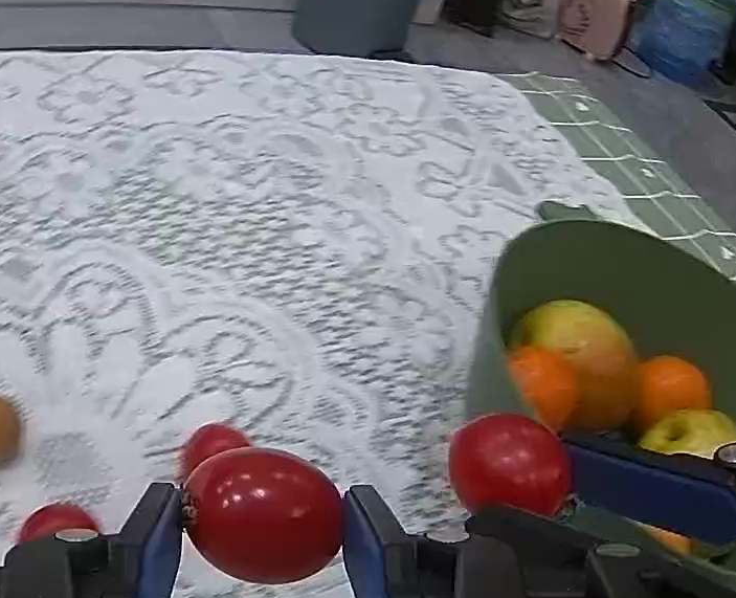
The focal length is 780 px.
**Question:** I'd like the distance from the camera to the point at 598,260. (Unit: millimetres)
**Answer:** 372 millimetres

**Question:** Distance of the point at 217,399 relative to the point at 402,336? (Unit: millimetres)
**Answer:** 104 millimetres

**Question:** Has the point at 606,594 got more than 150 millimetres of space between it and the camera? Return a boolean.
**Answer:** false

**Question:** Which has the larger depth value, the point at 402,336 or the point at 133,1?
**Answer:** the point at 133,1

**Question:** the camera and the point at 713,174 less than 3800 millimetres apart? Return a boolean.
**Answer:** true

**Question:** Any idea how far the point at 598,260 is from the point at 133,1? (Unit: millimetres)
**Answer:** 1402 millimetres

